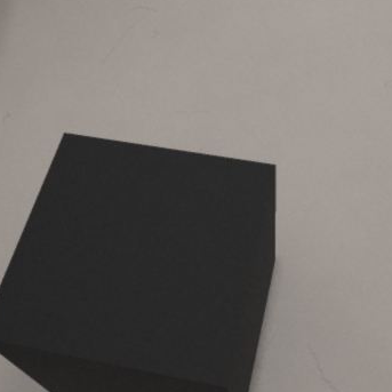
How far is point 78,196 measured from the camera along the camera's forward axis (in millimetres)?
124

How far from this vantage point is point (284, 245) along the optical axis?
162 millimetres

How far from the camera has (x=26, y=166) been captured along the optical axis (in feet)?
0.60

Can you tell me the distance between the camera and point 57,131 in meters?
0.19

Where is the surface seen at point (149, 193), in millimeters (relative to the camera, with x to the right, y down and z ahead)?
(-9, 0, 122)

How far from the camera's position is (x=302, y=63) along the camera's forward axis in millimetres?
192

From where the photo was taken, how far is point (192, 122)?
7.27 inches

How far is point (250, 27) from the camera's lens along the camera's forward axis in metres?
0.20

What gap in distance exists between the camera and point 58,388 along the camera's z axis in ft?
0.45

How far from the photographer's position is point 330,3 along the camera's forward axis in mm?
203
